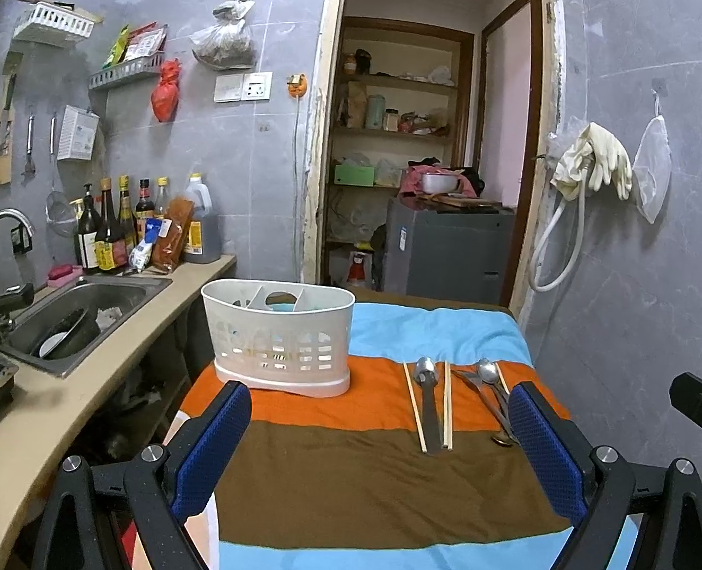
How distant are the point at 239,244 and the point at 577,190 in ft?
3.230

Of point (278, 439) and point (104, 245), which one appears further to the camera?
point (104, 245)

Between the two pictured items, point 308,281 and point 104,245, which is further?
point 308,281

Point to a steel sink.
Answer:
[77,317]

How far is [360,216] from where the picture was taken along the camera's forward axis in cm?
210.8

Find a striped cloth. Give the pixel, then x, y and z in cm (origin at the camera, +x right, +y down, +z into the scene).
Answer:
(354,476), at (0.0, 18.6, 27.8)

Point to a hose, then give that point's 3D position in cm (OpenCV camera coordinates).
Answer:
(586, 169), at (63.0, -32.2, 67.2)

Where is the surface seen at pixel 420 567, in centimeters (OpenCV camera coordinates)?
(4.9, 22.3, 18.0)

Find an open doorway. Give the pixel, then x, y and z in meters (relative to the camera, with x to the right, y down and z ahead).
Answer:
[428,148], at (0.519, -0.946, 2.055)

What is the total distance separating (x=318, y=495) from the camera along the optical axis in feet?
0.836

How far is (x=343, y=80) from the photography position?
1.823 metres

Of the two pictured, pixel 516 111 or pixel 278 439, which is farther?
pixel 516 111

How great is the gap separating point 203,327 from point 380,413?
0.841m

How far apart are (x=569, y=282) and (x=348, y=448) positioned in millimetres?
928

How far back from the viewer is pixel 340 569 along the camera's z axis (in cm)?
18.2

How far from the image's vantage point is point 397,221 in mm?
1470

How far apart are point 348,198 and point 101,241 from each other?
1597mm

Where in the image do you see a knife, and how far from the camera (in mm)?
(428, 402), 389 mm

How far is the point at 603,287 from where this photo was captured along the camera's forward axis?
0.718 meters

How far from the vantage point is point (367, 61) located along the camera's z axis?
1791 millimetres

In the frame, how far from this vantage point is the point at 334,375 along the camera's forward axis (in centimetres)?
39.3

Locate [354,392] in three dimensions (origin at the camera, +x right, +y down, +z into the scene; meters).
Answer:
(0.004, 0.140, 0.409)

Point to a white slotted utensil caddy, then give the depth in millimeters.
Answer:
(279, 339), 357 millimeters
